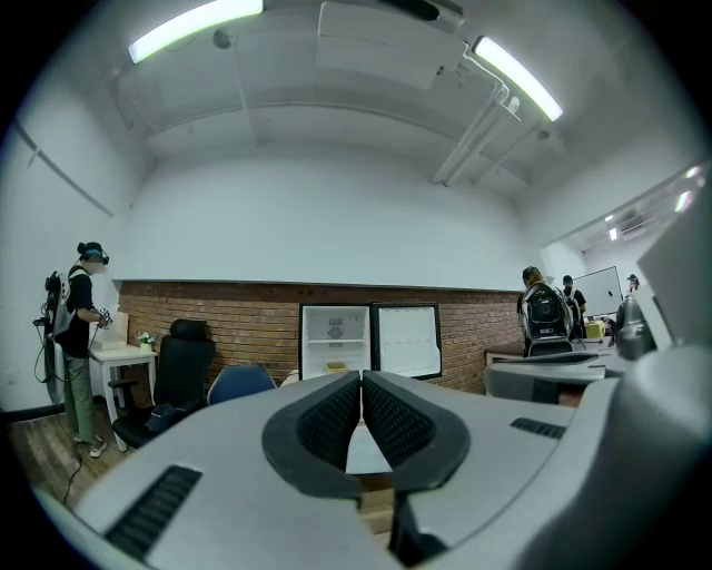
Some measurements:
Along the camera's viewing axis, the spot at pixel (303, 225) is 1346 millimeters out.
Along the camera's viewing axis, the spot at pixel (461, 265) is 1592 millimeters out.
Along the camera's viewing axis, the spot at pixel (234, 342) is 1165 millimeters out.
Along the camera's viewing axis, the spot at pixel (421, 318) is 944 millimeters out.
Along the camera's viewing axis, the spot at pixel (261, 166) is 1394 millimeters out.
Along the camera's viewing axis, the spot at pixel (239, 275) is 1162 millimeters out.
